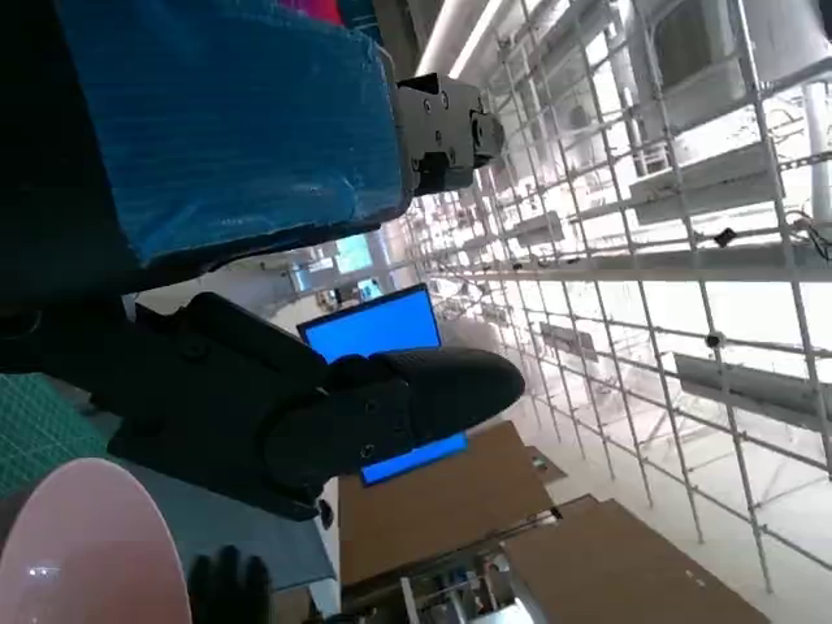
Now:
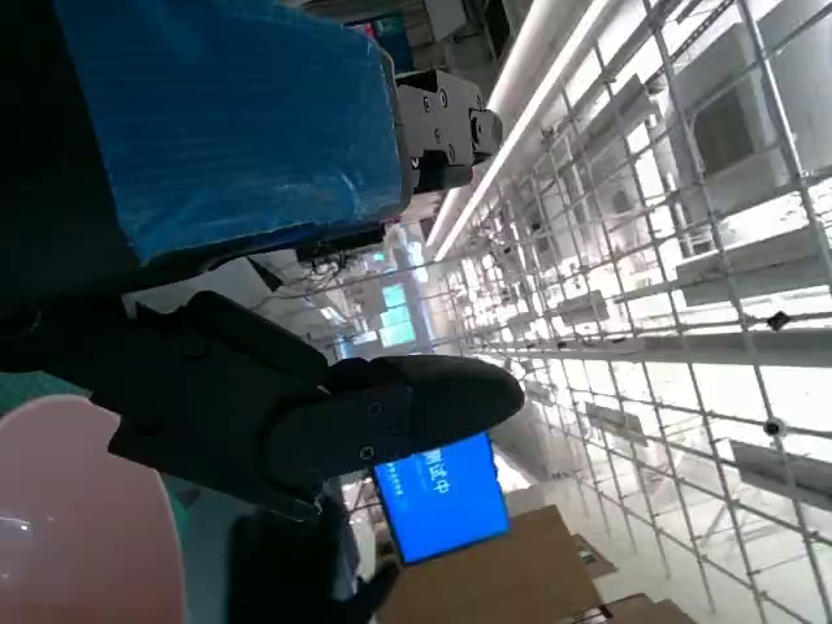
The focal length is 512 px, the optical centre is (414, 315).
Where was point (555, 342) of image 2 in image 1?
[511, 264]
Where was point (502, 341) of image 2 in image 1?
[459, 264]
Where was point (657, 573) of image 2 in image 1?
[603, 476]
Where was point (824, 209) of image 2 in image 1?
[776, 125]
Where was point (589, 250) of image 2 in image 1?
[545, 169]
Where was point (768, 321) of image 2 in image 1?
[716, 238]
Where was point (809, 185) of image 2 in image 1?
[763, 98]
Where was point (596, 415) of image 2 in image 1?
[550, 334]
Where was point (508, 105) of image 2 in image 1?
[463, 10]
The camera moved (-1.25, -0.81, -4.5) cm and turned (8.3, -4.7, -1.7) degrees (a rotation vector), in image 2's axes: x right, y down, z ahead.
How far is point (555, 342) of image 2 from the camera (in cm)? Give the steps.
In image 1: (511, 264)
Lens distortion: small
With the camera's turn undone = (511, 264) rotated by (-8.3, 4.7, 1.7) degrees = (555, 342)
Parallax in x = 555 − 555 = 0 px, too small to triangulate
Estimated depth ≈ 553.7 cm
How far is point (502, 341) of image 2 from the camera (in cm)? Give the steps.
In image 1: (459, 264)
Lens distortion: small
With the camera's turn undone = (459, 264) rotated by (-8.3, 4.7, 1.7) degrees = (502, 340)
Parallax in y = 340 − 341 = -1 px, too small to triangulate
Estimated depth ≈ 637.5 cm
